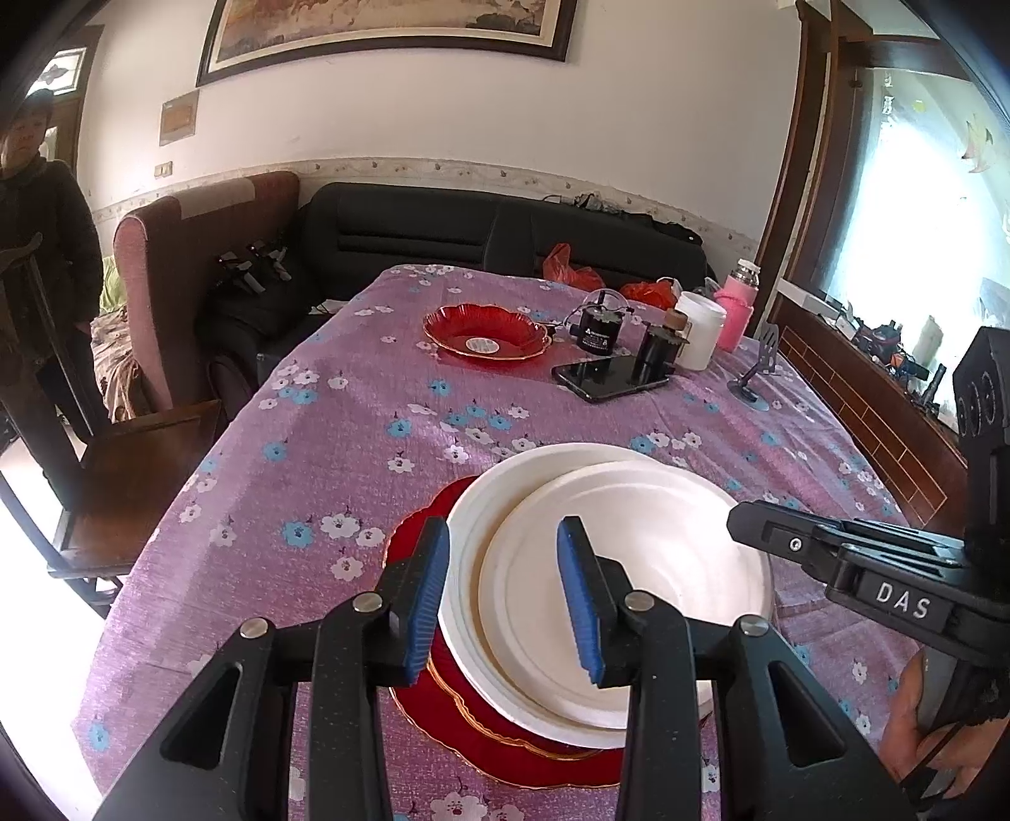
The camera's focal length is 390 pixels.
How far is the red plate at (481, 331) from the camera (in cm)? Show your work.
True size: about 16.2 cm
Edges: (423, 324), (549, 339)
Apparent size = sqrt((549 - 423)^2 + (339 - 324)^2) = 127 px
Distance from the camera = focal length * true size / apparent size = 390 * 16.2 / 127 = 49.7 cm
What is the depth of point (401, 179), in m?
1.454
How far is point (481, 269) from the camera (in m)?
1.453
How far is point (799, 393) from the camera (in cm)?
58.6
